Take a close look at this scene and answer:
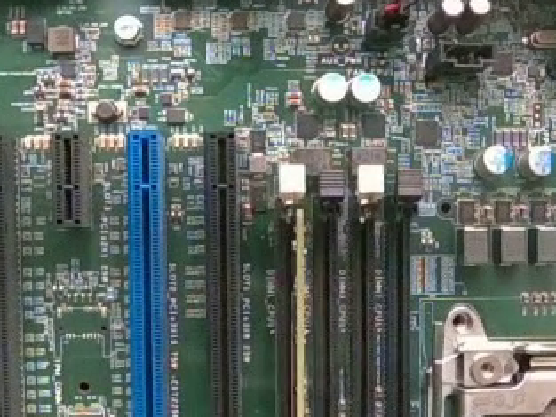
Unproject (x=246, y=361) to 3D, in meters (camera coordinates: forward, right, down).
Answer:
(0.197, -0.009, 0.044)

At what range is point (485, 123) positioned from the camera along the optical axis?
0.667 feet

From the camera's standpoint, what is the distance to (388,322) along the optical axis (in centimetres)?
19.6

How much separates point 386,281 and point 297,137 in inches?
1.88

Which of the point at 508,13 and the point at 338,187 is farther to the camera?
the point at 508,13

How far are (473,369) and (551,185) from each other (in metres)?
0.058

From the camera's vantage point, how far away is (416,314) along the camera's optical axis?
0.200 m

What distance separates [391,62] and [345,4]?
23 mm

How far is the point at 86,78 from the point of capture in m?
0.199

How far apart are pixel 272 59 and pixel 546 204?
8.8cm

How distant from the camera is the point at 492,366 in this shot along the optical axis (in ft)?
0.635

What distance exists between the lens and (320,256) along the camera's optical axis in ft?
0.644

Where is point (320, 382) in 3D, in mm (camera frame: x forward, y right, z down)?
(195, 12, 49)

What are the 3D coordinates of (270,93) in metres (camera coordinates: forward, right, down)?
(0.201, -0.002, -0.032)

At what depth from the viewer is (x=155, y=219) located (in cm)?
18.9

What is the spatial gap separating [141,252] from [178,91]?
47 mm

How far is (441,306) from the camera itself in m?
0.200

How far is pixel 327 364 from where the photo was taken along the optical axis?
196 mm

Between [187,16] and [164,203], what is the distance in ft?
0.173
